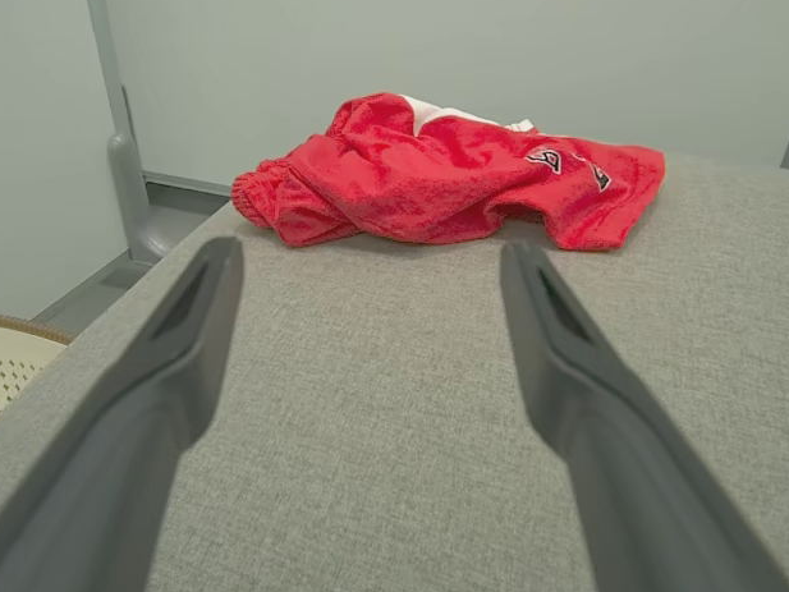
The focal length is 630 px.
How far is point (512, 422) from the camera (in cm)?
25.8
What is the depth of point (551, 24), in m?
0.757
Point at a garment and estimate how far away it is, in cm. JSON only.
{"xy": [417, 174], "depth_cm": 34.8}
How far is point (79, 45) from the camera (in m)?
0.715
